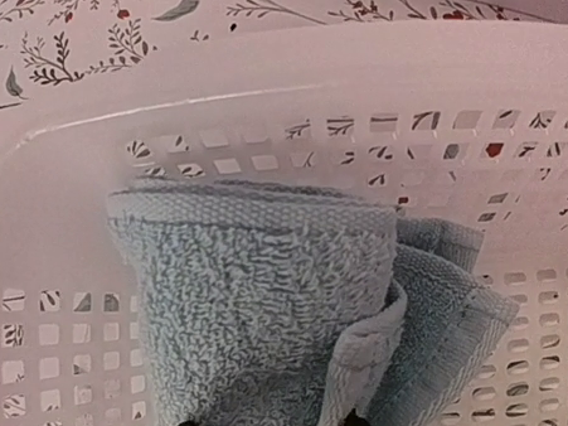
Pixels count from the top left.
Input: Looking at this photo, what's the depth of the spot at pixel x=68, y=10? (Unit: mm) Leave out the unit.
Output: 235
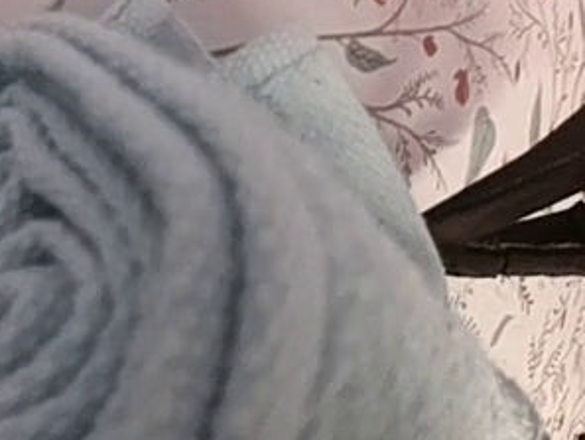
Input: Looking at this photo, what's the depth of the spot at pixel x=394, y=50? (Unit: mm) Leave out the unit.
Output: 171
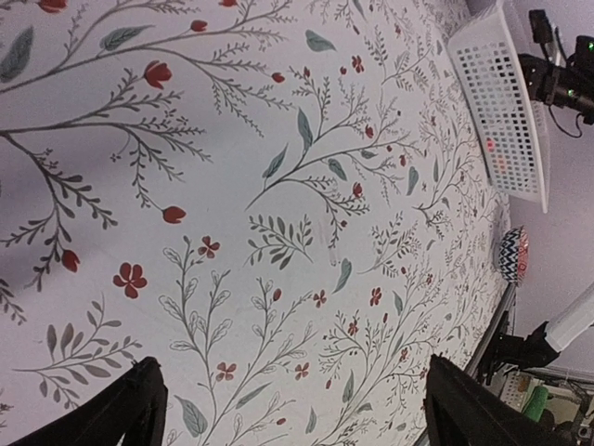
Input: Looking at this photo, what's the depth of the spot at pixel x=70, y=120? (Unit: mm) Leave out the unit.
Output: 117
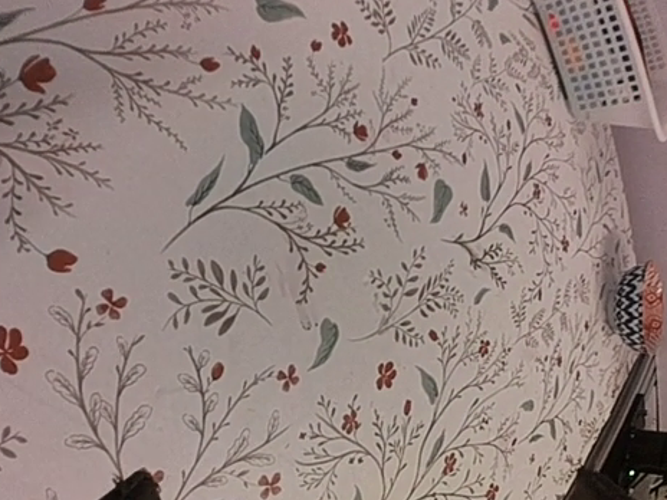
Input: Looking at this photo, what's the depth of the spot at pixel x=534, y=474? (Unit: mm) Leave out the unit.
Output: 391
